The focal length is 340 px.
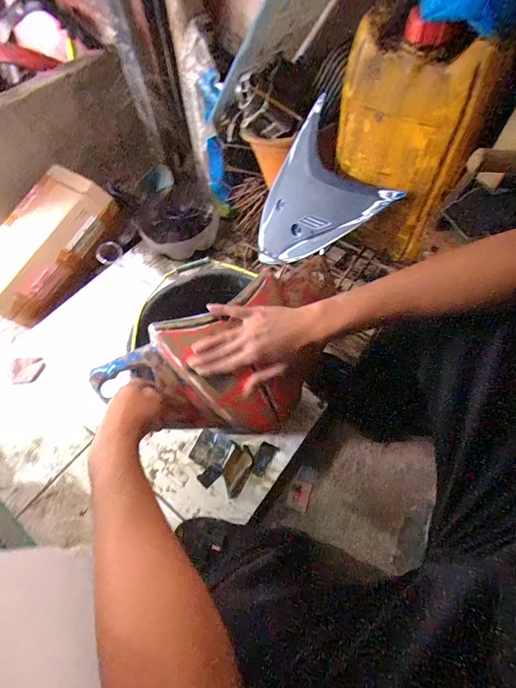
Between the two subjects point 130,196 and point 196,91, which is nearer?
point 196,91

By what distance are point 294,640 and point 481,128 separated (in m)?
0.88

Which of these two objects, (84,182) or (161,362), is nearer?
(161,362)

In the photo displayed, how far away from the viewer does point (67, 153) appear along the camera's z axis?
1159 mm

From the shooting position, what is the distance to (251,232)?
1.08 metres

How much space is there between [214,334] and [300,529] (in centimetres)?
49.7

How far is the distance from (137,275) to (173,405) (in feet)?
2.37

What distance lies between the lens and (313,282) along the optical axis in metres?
0.56

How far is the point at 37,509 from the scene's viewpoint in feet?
2.42

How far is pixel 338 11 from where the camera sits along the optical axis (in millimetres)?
539

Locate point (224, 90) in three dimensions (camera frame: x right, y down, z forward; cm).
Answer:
(-7.3, -55.6, 73.8)

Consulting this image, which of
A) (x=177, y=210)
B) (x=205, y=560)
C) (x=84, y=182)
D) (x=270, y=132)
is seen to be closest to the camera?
(x=205, y=560)

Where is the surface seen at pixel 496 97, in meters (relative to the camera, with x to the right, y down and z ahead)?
(0.341, -0.353, 0.482)

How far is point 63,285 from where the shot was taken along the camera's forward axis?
1.01 meters

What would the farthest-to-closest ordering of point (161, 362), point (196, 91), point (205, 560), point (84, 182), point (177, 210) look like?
point (177, 210)
point (84, 182)
point (196, 91)
point (205, 560)
point (161, 362)

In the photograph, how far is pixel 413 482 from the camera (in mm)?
752

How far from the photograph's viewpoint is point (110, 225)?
41.15 inches

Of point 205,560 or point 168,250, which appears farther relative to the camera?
point 168,250

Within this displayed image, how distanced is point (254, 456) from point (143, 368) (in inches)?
16.10

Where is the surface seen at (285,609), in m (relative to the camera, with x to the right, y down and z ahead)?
(0.048, 0.463, 0.588)

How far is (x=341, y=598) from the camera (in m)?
0.62

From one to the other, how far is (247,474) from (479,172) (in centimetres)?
69.1

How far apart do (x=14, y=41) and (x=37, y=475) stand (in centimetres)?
137.6
